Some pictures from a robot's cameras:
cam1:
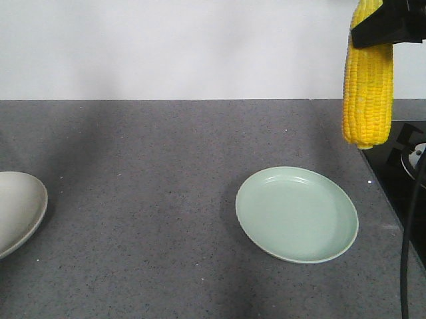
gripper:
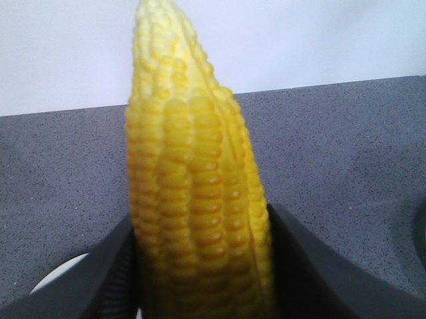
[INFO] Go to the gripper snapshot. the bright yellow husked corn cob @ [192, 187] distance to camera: 9.0cm.
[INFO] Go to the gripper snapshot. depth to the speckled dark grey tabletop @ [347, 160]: 54.1cm.
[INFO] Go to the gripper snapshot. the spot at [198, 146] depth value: 9.0cm.
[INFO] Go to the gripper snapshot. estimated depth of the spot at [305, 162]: 53.8cm.
